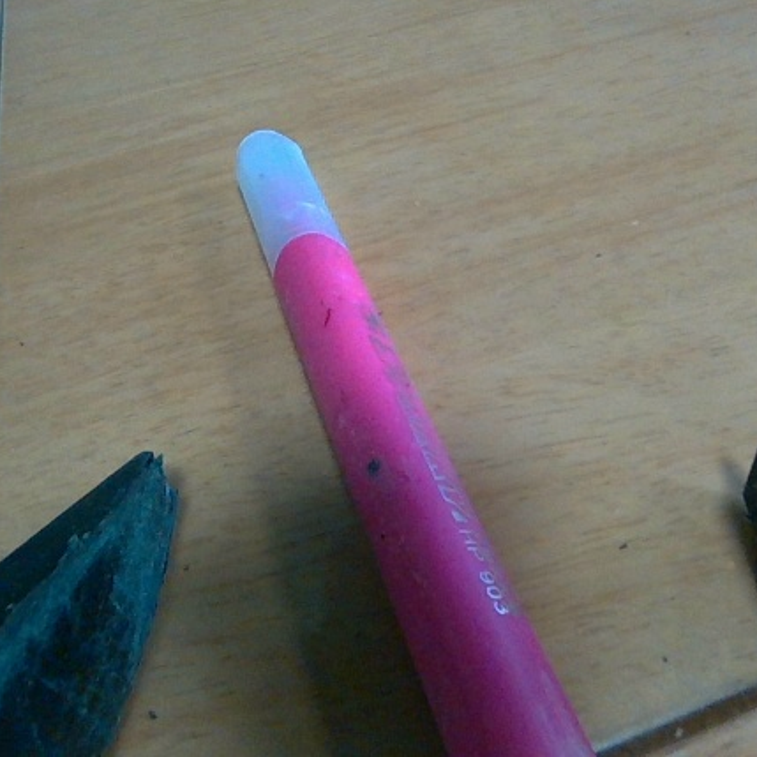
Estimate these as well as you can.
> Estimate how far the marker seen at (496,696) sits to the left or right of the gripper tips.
3 millimetres to the right
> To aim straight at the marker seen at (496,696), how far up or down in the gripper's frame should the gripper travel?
7 millimetres down
